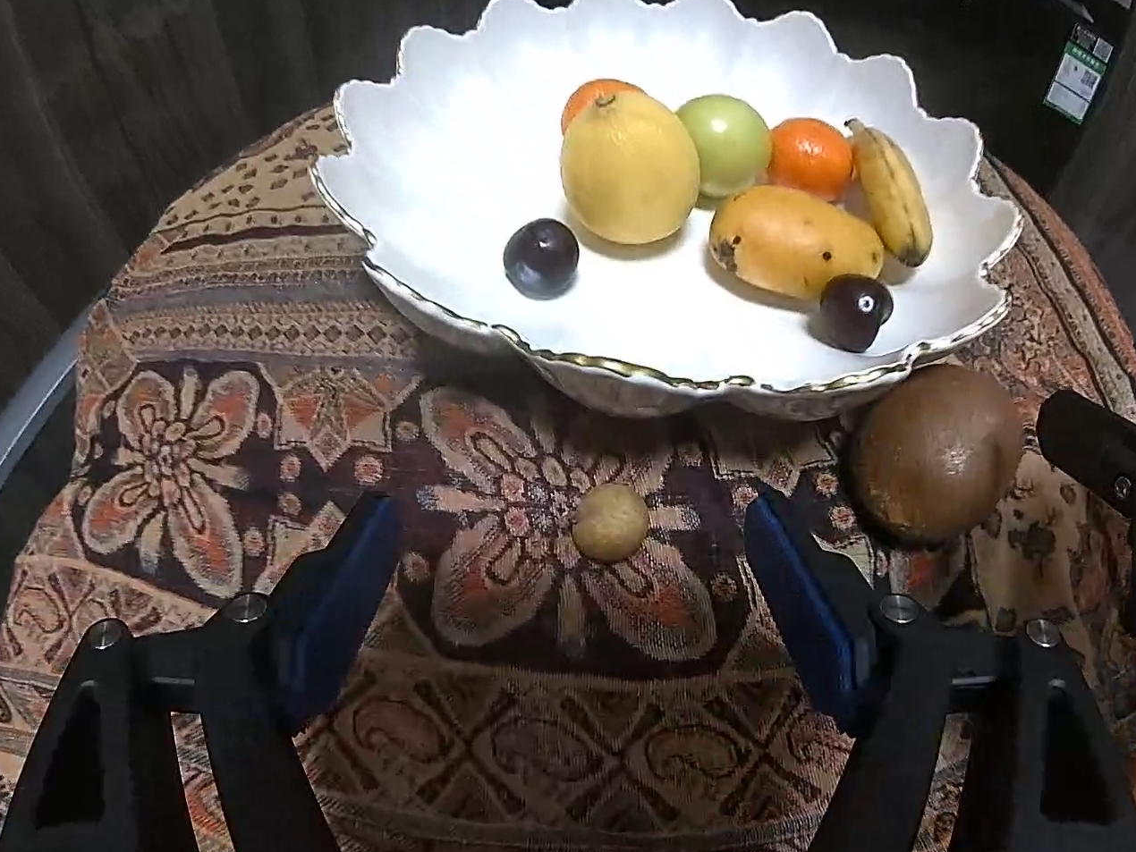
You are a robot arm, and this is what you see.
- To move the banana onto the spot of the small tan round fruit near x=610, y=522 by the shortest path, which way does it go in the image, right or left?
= left
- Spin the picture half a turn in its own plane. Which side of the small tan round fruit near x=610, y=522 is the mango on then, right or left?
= left
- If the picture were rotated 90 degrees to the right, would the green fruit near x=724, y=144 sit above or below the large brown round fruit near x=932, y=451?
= above
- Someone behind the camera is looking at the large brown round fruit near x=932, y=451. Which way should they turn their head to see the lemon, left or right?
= left
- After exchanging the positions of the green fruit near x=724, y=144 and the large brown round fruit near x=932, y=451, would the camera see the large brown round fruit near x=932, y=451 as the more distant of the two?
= yes
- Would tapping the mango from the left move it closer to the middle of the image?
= no
